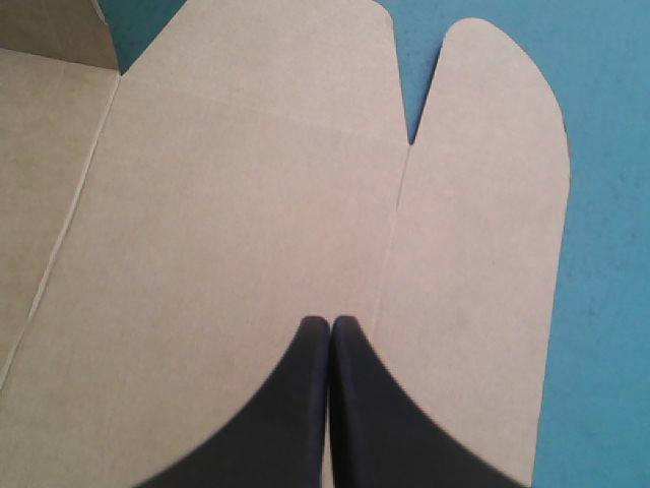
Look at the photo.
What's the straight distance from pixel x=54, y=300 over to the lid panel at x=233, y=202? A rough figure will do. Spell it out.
Eleven centimetres.

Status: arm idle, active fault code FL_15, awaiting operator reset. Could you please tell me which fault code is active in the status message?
The active fault code is FL_15.

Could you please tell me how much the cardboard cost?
Can't tell from the photo.

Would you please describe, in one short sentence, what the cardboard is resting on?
The cardboard is on a blue surface.

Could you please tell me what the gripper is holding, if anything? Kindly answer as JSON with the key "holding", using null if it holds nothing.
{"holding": null}

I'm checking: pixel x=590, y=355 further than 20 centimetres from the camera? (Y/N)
Y.

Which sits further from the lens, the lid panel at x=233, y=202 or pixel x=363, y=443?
The lid panel at x=233, y=202.

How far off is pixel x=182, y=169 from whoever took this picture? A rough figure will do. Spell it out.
Thirty centimetres.

